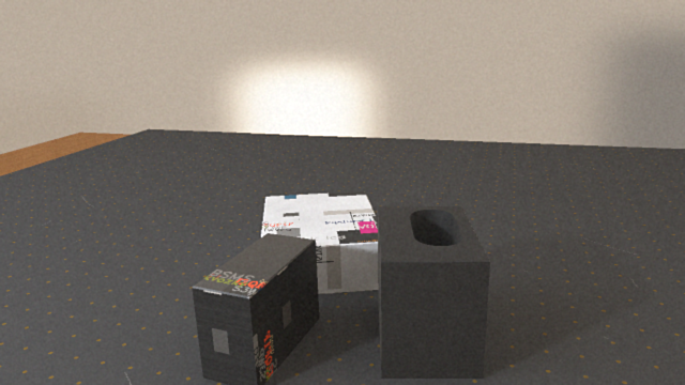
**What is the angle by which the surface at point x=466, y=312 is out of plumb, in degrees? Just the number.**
0

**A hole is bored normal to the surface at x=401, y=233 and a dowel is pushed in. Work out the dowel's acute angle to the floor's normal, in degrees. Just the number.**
0

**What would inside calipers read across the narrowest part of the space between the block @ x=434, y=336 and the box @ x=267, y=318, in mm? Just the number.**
43

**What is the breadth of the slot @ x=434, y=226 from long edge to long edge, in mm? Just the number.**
30

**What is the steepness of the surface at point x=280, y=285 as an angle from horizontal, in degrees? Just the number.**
90

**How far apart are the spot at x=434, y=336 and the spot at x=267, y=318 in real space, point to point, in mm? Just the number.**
99

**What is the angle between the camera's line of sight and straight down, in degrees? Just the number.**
72

